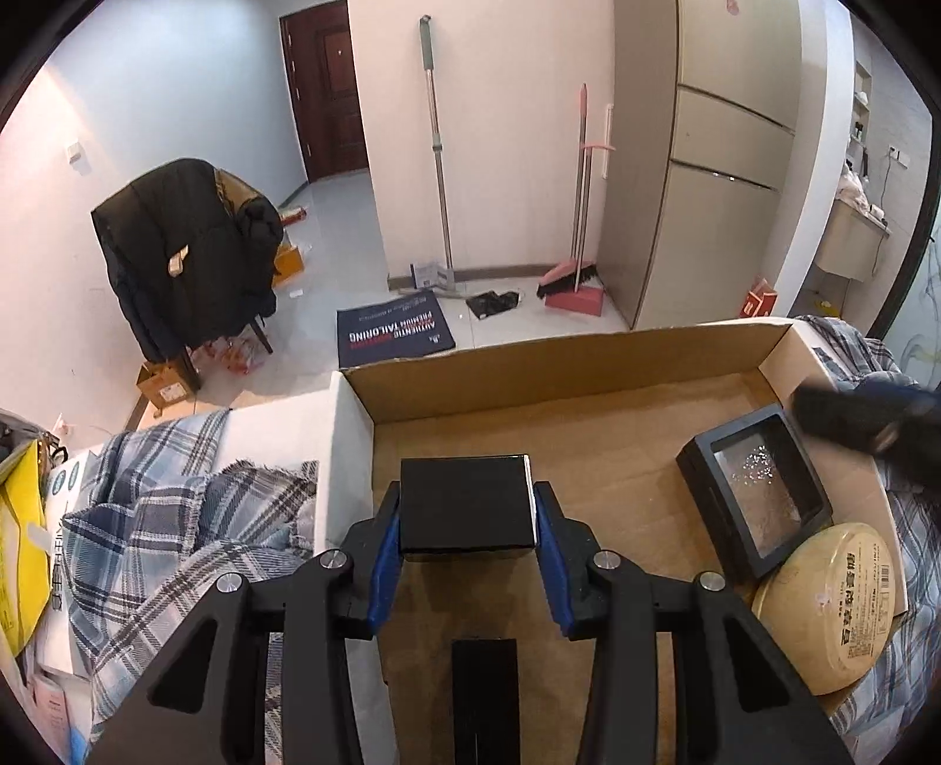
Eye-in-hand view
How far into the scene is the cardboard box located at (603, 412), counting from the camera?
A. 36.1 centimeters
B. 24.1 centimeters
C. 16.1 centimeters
C
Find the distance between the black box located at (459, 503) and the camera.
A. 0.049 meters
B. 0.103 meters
B
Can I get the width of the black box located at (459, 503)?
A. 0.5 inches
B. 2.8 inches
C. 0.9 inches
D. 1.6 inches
D
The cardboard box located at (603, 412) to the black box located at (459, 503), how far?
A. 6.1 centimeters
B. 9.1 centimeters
B
